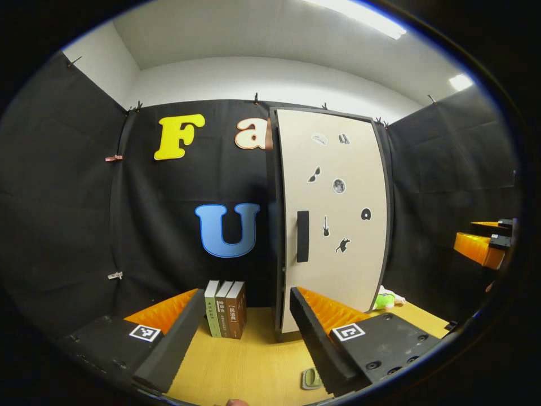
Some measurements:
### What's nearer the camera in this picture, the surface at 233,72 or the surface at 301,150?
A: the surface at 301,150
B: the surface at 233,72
A

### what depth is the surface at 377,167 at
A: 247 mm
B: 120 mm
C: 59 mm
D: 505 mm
D

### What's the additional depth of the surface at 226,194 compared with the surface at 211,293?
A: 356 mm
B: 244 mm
A

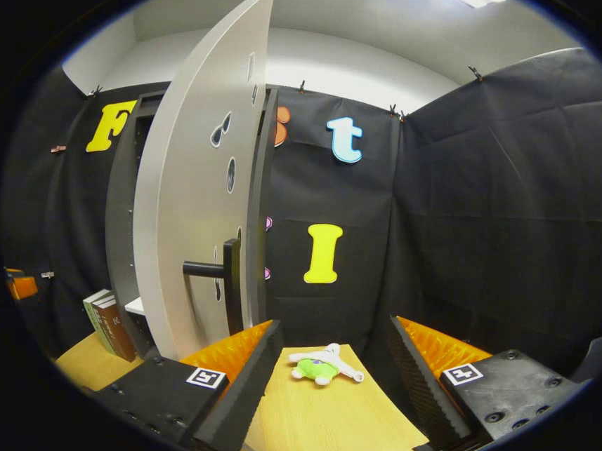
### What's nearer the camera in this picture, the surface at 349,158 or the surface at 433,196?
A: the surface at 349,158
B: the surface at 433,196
B

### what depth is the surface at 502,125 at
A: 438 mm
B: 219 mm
A

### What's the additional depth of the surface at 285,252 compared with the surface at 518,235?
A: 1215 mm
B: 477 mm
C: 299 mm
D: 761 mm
B

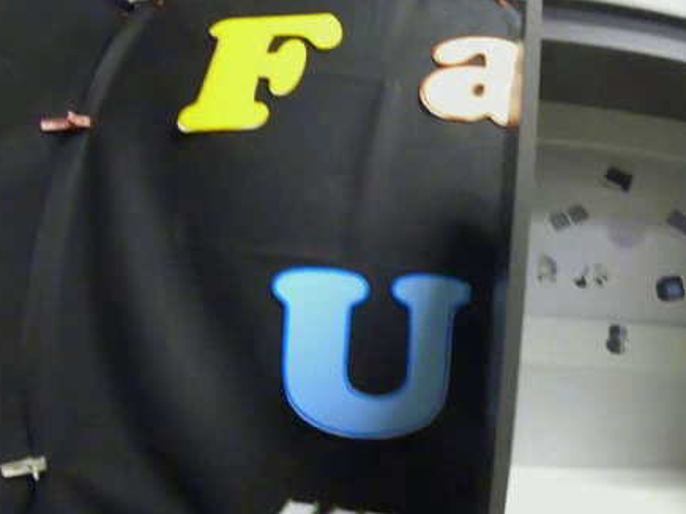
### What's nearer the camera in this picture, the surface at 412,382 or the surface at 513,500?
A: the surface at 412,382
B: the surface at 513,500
B

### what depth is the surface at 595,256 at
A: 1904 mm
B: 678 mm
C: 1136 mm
B

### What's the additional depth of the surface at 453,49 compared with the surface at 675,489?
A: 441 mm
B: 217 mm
A

